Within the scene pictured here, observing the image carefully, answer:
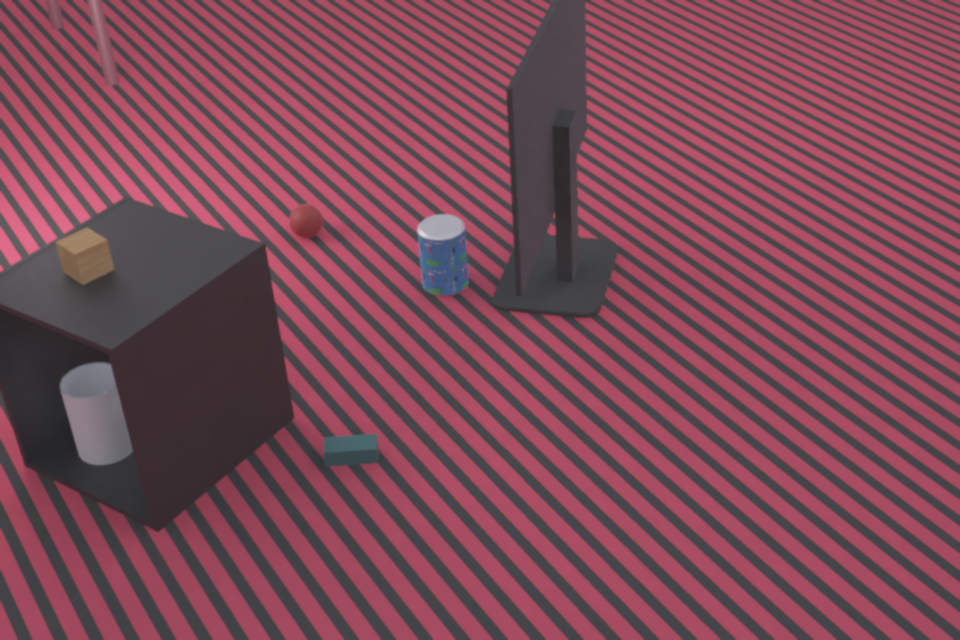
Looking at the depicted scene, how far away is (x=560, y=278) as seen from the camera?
2174 mm

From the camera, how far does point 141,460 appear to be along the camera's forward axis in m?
1.70

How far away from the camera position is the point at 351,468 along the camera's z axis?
6.068 ft

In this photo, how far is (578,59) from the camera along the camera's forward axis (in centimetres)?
219.2

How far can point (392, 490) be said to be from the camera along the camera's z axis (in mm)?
1809

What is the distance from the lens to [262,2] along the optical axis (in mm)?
3244

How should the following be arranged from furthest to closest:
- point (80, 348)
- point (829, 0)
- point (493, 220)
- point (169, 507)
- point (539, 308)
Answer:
1. point (829, 0)
2. point (493, 220)
3. point (539, 308)
4. point (80, 348)
5. point (169, 507)

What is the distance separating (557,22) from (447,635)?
2.950ft

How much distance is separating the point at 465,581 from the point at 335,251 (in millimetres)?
803

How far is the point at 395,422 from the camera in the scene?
1.93 m

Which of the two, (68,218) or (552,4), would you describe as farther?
(68,218)

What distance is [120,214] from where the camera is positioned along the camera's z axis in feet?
6.12

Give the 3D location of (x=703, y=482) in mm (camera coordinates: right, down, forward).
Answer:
(288, 209, 1788)

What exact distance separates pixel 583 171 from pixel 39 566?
3.939 ft

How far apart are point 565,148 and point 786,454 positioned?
55.5 centimetres

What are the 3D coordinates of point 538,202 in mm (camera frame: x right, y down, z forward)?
(84, -168, 1984)

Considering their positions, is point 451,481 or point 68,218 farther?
point 68,218
